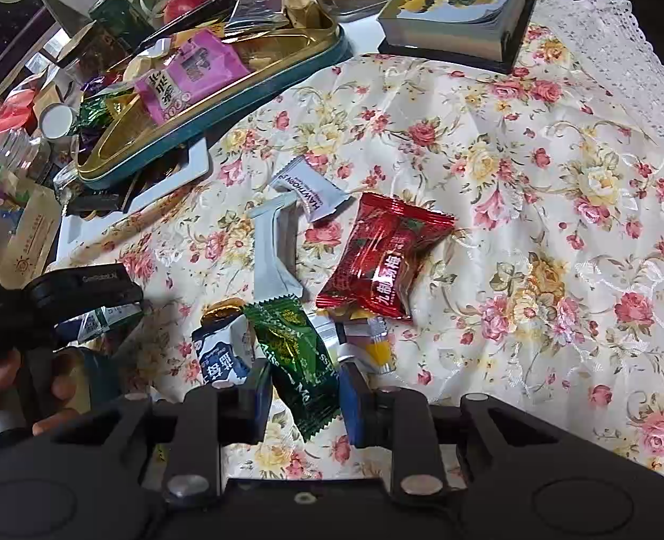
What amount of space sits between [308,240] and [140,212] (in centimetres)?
17.6

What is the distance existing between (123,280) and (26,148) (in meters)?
0.337

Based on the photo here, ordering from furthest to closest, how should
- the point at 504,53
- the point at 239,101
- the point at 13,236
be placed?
1. the point at 13,236
2. the point at 239,101
3. the point at 504,53

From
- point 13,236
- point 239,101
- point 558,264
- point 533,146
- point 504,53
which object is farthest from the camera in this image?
point 13,236

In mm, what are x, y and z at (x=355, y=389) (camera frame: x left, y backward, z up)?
(-7, -105, -32)

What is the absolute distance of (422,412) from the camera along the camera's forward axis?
0.278 feet

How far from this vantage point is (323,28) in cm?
33.0

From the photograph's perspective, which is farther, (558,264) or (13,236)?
(13,236)

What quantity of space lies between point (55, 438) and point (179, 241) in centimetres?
27.3

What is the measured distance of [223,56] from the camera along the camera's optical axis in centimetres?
31.9

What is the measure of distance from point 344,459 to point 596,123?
10.92 inches

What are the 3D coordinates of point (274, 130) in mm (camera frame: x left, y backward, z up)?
(47, -319, 117)

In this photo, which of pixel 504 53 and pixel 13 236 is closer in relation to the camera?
pixel 504 53

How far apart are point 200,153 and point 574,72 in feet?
1.087

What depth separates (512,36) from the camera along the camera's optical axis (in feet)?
0.893

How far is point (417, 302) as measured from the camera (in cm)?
22.9

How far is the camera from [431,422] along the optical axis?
79 millimetres

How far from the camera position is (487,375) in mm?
204

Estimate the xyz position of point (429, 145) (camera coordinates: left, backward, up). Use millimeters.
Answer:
(-71, -273, 90)

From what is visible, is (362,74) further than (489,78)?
Yes

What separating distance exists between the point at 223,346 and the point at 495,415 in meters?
0.191

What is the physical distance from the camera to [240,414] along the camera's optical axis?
0.301 feet

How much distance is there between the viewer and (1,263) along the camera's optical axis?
351 millimetres
